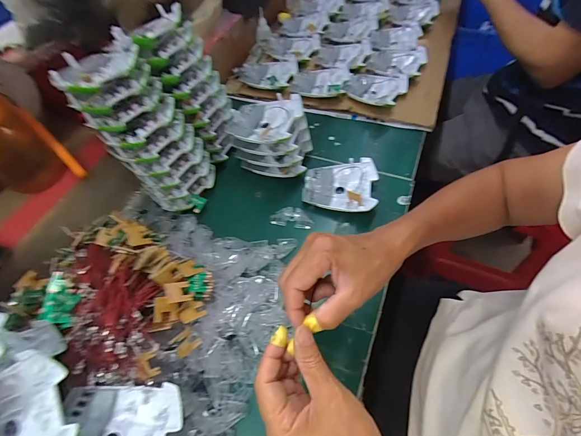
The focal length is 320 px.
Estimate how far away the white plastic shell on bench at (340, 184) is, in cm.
49.0
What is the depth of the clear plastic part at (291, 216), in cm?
48.4
